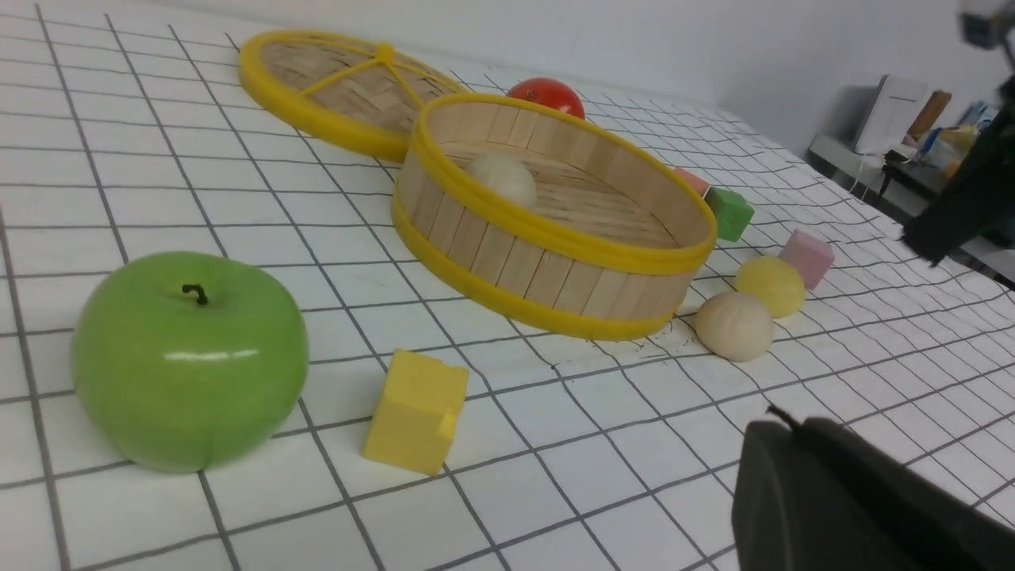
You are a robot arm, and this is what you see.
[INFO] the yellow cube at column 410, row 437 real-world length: 5 centimeters
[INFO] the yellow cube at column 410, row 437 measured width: 3 centimeters
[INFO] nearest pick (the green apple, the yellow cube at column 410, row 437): the green apple
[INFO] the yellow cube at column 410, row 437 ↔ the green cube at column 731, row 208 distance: 44 centimeters
